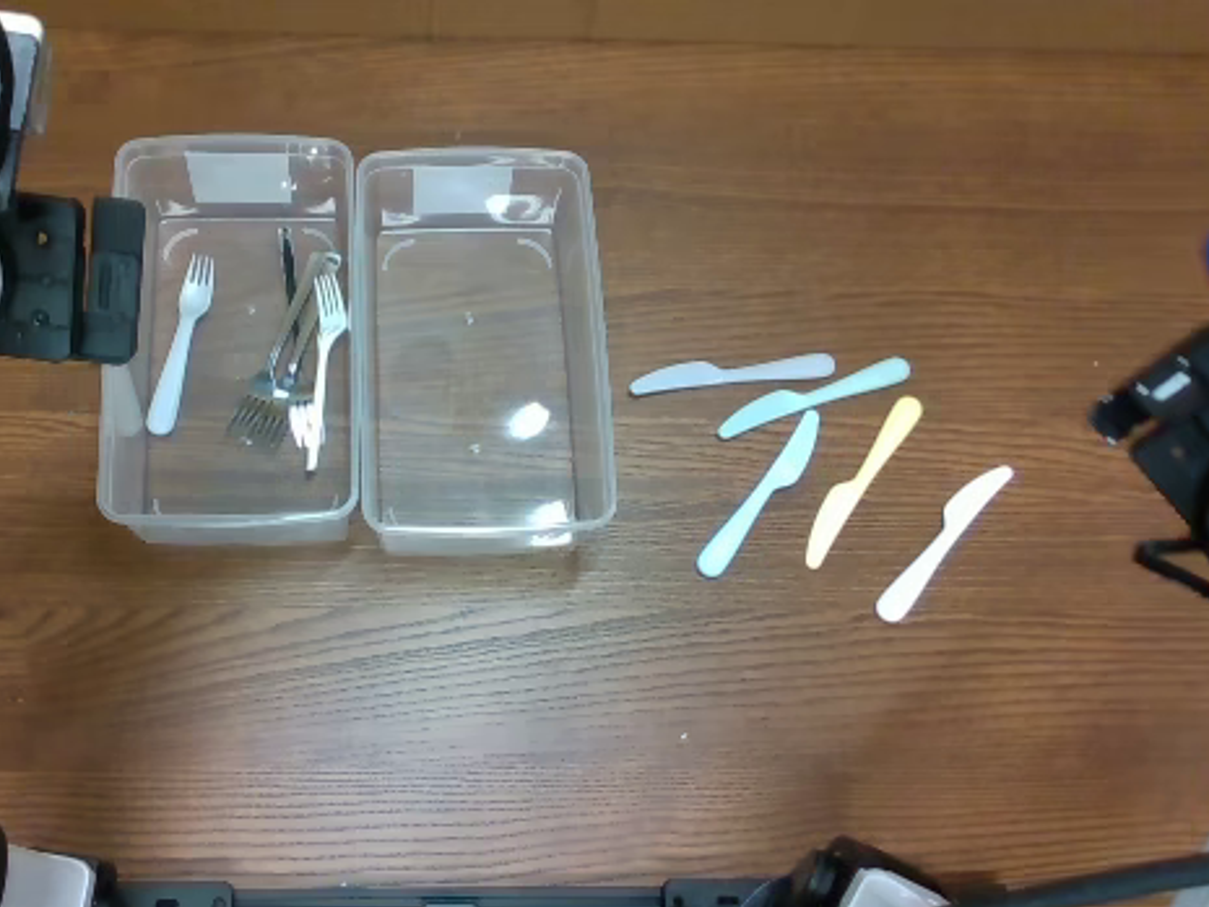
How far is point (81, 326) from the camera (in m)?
0.483
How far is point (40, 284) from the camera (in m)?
0.469
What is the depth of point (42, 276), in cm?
46.8
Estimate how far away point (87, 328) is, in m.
0.494
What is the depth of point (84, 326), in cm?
49.3
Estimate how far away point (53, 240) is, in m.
0.465
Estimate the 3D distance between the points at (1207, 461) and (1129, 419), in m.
0.040
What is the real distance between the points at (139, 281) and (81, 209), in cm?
3.7
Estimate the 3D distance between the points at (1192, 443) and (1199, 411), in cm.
1.4
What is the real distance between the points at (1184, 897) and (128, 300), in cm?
45.2
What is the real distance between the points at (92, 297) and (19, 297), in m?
0.031
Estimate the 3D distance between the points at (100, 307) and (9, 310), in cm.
3.8
